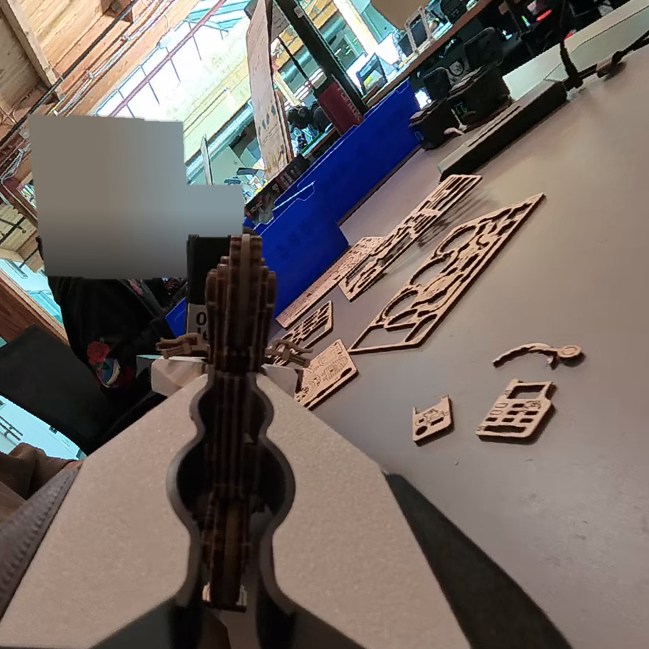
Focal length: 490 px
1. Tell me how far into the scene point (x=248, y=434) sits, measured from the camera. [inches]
5.1
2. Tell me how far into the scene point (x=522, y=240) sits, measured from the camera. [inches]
15.7
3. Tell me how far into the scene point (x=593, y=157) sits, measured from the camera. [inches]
17.2
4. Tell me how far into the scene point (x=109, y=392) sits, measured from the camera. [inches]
48.3
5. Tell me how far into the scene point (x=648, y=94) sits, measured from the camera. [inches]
18.5
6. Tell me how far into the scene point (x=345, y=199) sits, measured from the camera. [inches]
40.8
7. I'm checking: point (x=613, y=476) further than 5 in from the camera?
Yes
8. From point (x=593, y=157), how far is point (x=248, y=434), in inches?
15.7
